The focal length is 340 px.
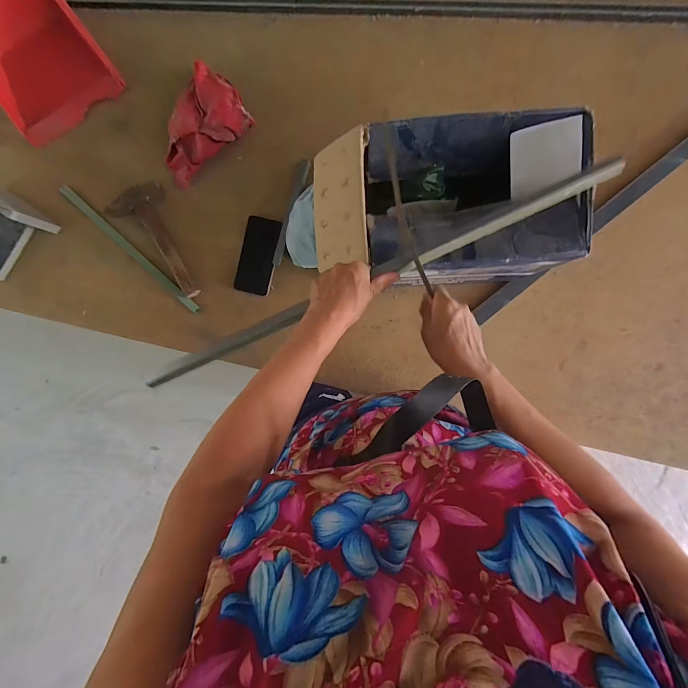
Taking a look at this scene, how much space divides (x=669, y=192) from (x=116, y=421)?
1708mm

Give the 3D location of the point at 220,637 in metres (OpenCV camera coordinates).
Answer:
(-0.062, 0.147, 0.170)

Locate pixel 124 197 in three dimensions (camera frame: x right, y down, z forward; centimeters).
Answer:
(-42.7, -28.5, 65.8)

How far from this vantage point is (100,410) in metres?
1.26

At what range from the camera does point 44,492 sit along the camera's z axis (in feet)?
4.23

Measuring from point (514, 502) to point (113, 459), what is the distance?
58.47 inches

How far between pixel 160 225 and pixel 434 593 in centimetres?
75.4

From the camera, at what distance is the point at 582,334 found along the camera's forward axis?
0.69m

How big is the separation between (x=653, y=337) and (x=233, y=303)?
863mm

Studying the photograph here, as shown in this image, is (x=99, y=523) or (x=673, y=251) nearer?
(x=673, y=251)

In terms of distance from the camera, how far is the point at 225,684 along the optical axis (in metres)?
0.16

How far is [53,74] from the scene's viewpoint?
0.68 metres

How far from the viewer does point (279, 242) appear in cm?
68.3

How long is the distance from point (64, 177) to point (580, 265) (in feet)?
3.40

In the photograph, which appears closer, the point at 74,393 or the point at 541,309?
the point at 541,309

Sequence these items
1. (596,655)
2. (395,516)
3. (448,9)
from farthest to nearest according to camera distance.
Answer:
(448,9)
(395,516)
(596,655)

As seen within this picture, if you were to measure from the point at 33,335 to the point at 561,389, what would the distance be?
5.447 ft

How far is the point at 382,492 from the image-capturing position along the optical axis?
0.24 metres

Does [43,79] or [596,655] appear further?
[43,79]

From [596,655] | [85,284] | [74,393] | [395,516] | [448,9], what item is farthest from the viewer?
[74,393]

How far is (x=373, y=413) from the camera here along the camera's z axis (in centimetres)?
36.9

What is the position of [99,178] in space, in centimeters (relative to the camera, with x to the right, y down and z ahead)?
(-50.6, -34.2, 70.1)

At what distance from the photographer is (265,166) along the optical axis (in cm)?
70.4
